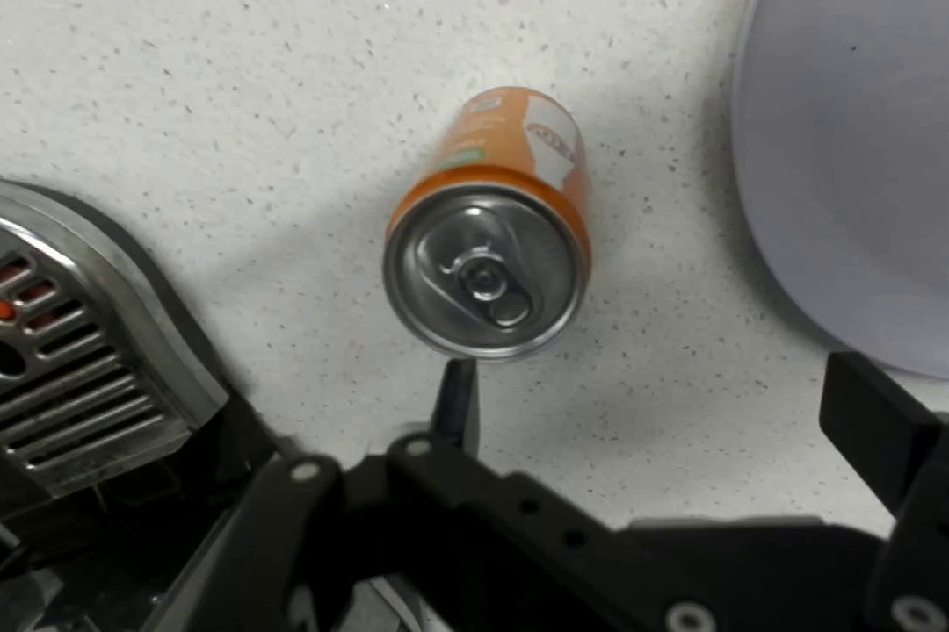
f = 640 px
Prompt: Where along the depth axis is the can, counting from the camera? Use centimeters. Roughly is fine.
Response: 16 centimetres

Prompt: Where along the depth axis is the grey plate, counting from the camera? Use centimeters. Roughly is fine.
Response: 24 centimetres

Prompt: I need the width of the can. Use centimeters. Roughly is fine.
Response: 5 centimetres

